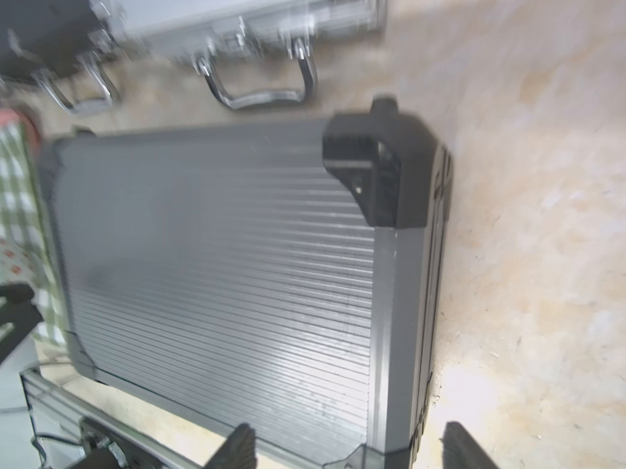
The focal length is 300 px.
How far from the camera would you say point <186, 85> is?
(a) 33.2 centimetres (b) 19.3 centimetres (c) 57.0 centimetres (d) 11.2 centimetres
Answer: (a) 33.2 centimetres
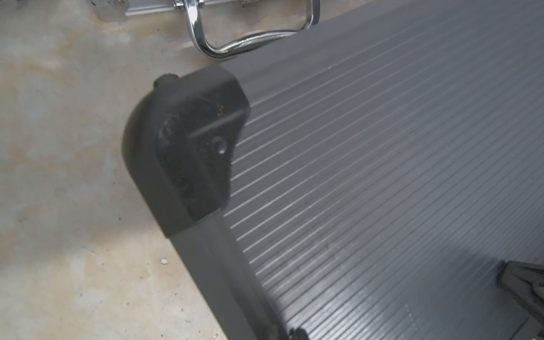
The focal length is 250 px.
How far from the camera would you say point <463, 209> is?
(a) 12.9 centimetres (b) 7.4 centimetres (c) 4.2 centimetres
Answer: (a) 12.9 centimetres
